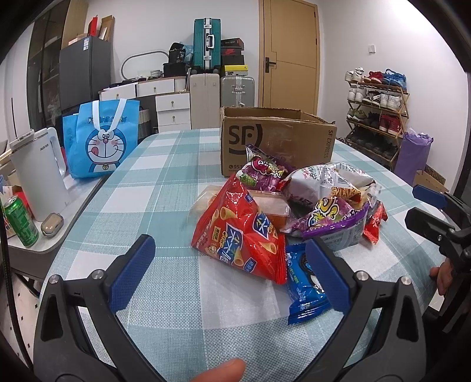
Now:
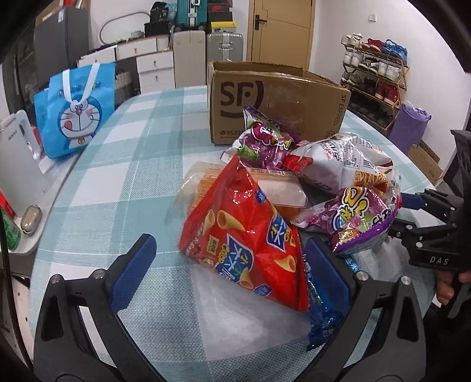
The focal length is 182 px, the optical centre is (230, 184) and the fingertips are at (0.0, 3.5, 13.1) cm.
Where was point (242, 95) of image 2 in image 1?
[245, 136]
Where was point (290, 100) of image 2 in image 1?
[284, 138]
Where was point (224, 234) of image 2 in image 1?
[224, 224]
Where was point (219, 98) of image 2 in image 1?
[228, 139]
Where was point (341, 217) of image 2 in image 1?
[314, 218]
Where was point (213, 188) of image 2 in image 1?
[218, 195]
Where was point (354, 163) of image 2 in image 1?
[330, 181]
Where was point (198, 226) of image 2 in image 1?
[207, 224]
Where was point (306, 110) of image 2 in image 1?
[298, 146]
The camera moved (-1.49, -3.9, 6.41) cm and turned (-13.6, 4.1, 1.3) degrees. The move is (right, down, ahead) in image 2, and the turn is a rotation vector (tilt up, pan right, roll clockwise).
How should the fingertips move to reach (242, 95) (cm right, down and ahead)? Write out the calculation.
Same point in image 1: (245, 136)
Lens distortion: small
With the camera's turn undone = (245, 136) rotated by (13.6, -4.1, -1.3) degrees = (231, 86)
Shift in x = 231 − 242 = -11 px
Pixels from centre = 231 − 230 = 1 px
Depth = (focal length × move right − pixels from centre × move ahead) ÷ shift = (182 × (-1.49) − 1 × 6.41) ÷ (-11) = (-271.18 − 6.41) ÷ (-11) = -277.59 ÷ (-11) = 25.2 cm
Right of the camera ≈ 1.8 cm
Down from the camera ≈ -13.5 cm
Offset = (right, down, depth) − fingertips = (1.8, -13.5, 25.2) − (0.0, 3.5, 13.1) = (1.8, -17.0, 12.1) cm
Would the fingertips close on that exact spot? no
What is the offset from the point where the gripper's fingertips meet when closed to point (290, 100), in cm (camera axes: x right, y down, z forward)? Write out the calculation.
Same point in image 1: (284, 138)
Lens distortion: too large to triangulate
Depth ≈ 25.6 cm
Right of the camera ≈ 9.5 cm
Down from the camera ≈ -13.5 cm
Offset = (right, down, depth) − fingertips = (9.5, -13.5, 25.6) − (0.0, 3.5, 13.1) = (9.5, -17.0, 12.5) cm
Would the fingertips close on that exact spot? no
